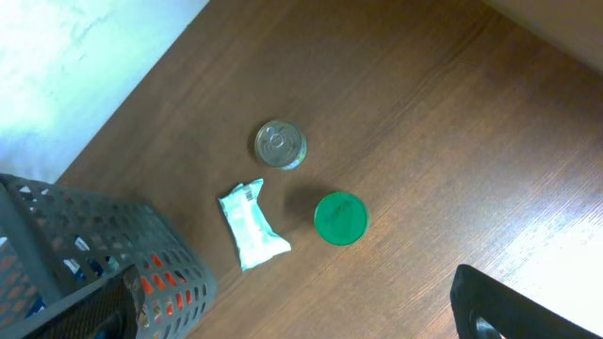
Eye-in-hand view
lateral move to align with the green-lidded jar located at column 342, row 217: 5.2 centimetres right.
the can located at column 281, row 145 horizontal offset from tool tip: 2.9 centimetres left.
the pale mint packet camera range: 45.1 centimetres.
